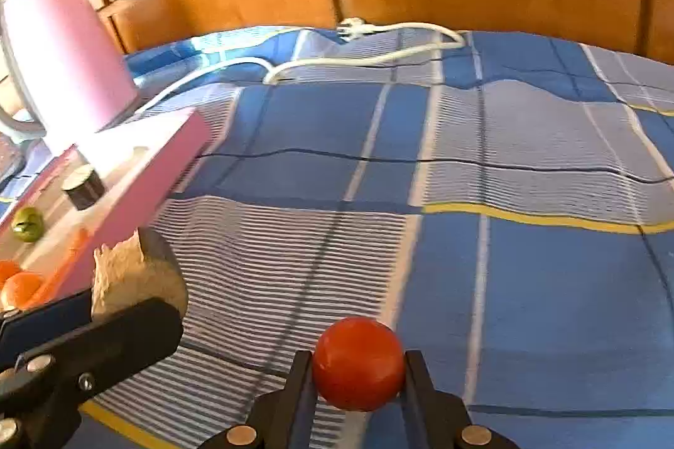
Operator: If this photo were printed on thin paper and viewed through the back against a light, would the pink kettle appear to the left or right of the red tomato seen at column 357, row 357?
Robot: right
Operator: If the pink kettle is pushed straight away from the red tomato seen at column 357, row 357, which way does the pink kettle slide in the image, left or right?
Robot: left
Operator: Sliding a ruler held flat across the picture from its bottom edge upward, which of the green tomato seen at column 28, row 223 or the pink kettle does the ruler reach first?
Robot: the green tomato
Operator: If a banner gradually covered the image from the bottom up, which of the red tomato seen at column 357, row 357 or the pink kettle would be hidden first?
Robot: the red tomato
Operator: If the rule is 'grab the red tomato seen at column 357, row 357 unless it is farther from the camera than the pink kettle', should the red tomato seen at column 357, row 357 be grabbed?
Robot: yes
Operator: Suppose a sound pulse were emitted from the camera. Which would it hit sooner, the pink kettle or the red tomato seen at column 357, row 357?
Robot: the red tomato
